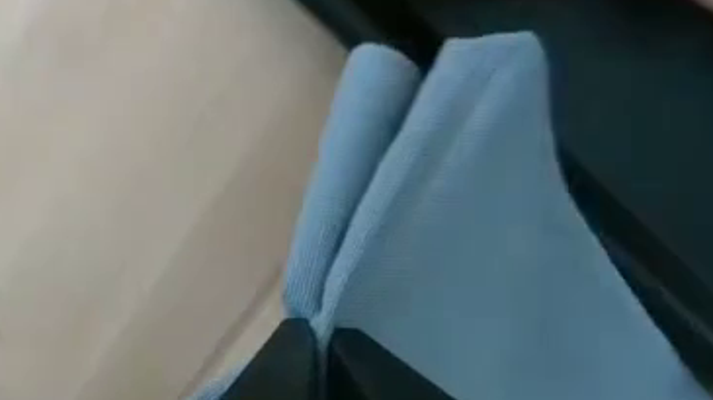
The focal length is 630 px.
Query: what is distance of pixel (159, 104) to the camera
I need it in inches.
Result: 8.1 in, roughly.
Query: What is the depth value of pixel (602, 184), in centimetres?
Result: Somewhere near 21.3 cm.
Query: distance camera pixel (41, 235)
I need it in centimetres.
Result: About 20.6 cm from the camera.
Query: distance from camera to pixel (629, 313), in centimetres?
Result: I'd say 21.2 cm.
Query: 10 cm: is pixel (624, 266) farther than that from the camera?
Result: yes
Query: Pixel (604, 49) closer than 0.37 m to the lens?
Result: yes
